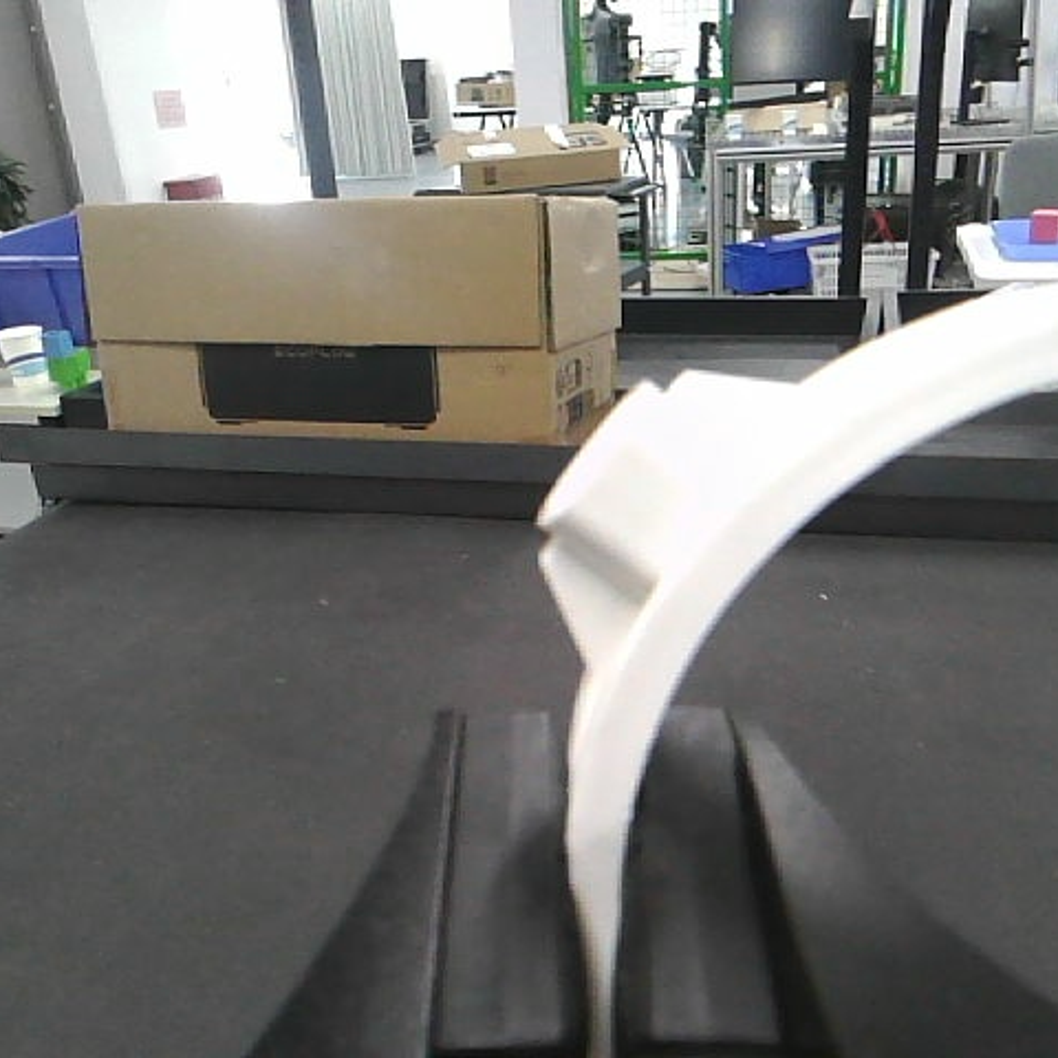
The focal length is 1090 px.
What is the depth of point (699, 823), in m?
0.090
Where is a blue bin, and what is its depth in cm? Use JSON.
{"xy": [16, 276], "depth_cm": 175.8}
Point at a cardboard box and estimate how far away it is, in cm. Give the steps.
Pixel: (364, 318)
Edge pixels: (93, 318), (618, 318)
Apparent size = 618 - 93 = 525 px
Real size: about 51.7 cm
Depth = focal length * real size / apparent size = 1090 * 51.7 / 525 = 107.3 cm
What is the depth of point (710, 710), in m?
0.107
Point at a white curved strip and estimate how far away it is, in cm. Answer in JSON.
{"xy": [704, 472], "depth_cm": 8.8}
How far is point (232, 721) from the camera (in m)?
0.745
